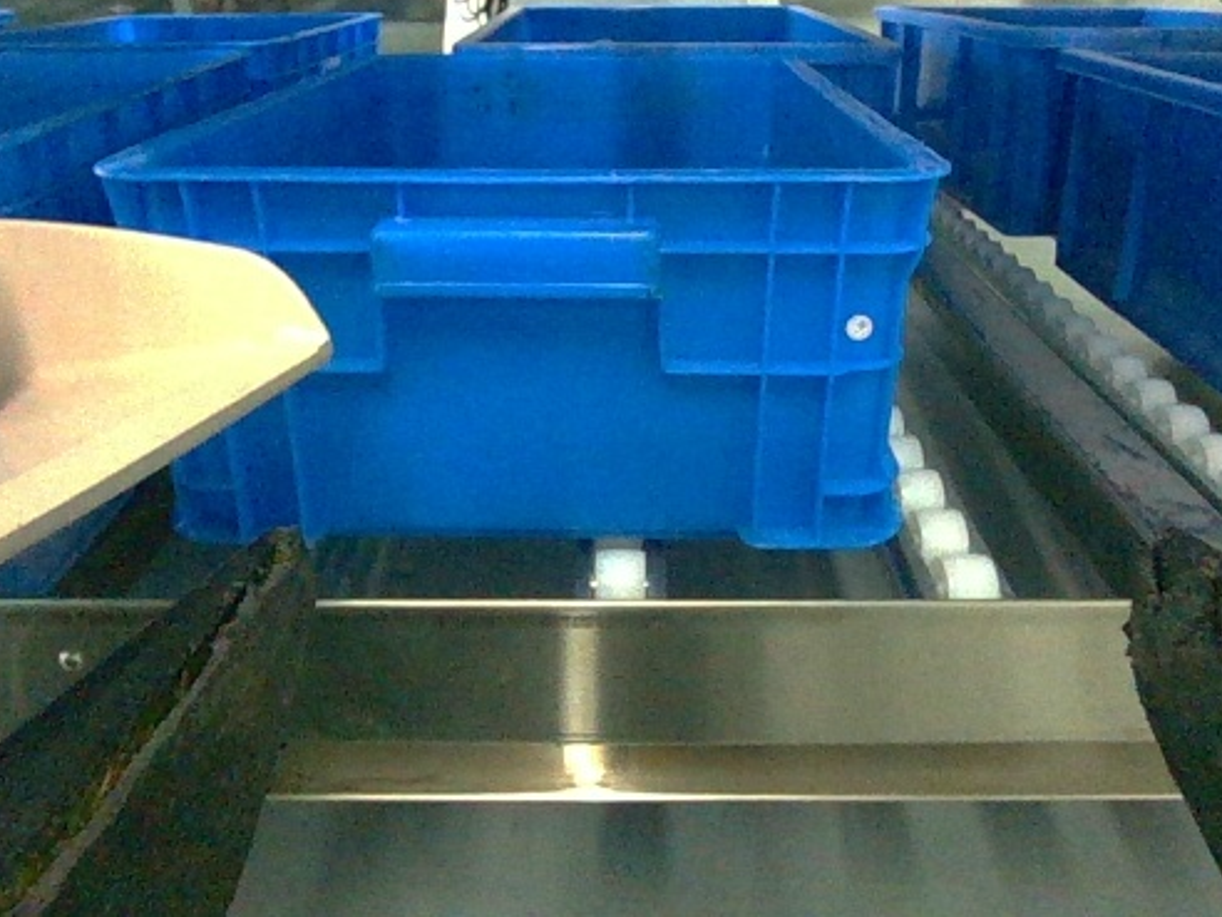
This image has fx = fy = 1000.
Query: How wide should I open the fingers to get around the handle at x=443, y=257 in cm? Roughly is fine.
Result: 3 cm
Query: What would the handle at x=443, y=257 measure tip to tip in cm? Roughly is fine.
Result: 10 cm
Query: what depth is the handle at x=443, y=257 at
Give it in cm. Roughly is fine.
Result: 36 cm
